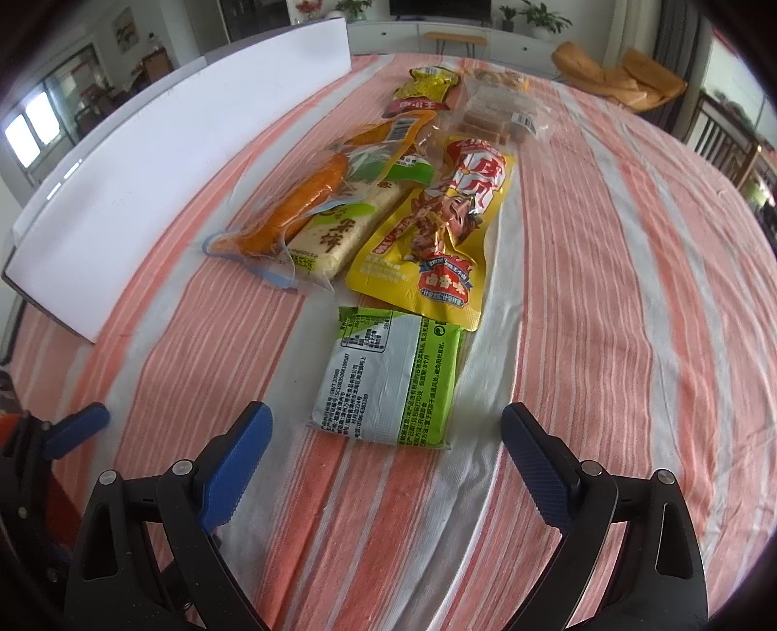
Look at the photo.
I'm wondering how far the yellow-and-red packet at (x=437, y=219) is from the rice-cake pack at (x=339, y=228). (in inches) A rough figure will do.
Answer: Roughly 2 in
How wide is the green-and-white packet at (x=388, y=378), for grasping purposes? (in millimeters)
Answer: Roughly 51 mm
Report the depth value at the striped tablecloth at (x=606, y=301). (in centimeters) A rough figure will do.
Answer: Roughly 14 cm
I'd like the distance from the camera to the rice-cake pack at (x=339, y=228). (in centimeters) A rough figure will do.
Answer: Roughly 15 cm
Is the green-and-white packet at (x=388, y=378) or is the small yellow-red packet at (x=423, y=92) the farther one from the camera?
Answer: The small yellow-red packet
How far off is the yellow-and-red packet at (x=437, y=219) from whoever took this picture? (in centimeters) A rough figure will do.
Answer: Roughly 14 cm
